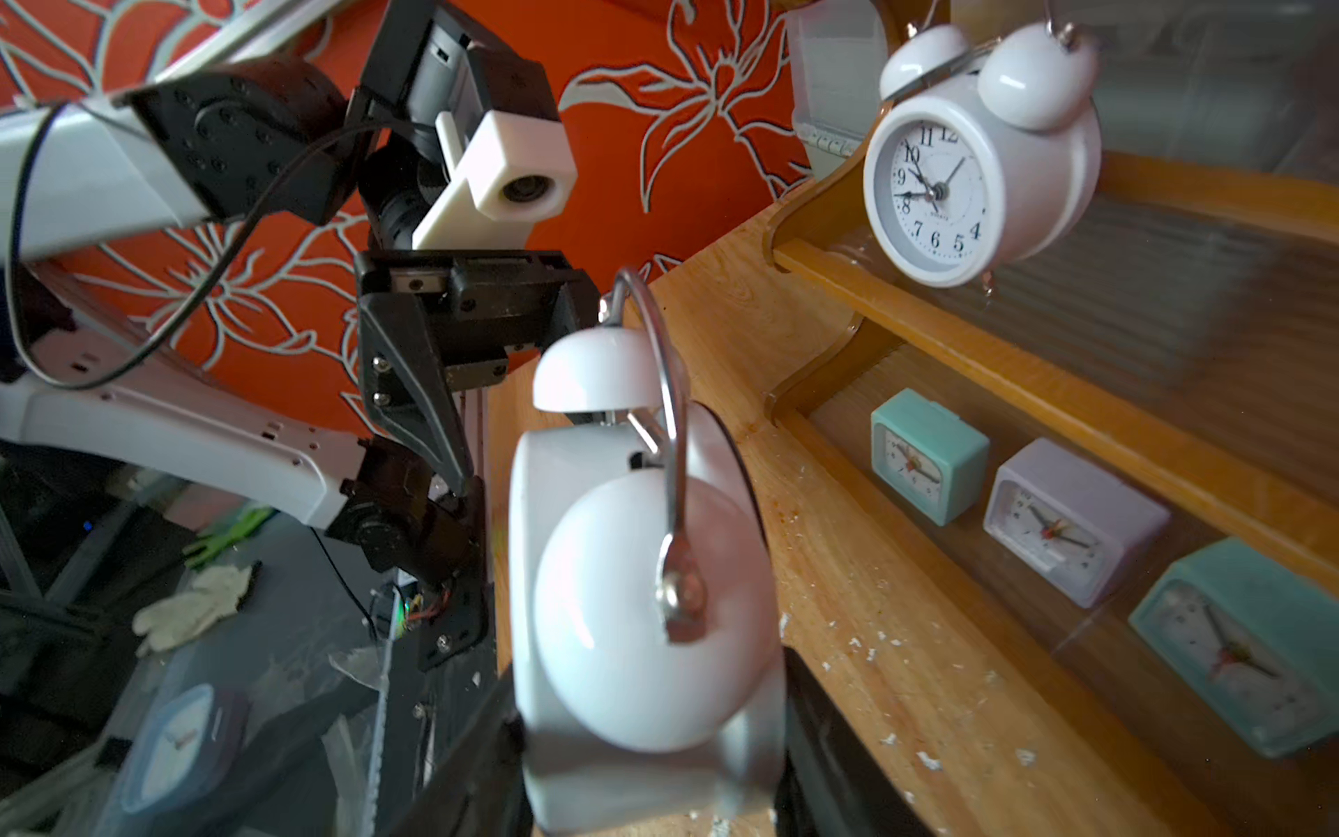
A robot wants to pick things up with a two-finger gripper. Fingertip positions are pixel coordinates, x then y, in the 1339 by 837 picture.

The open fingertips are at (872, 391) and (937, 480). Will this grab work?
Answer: No

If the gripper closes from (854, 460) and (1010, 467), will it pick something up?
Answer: Yes

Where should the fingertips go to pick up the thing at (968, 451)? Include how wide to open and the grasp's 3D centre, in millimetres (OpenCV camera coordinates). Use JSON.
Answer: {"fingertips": [[862, 455], [999, 470]], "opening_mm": 77, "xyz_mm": [175, 33, 303]}

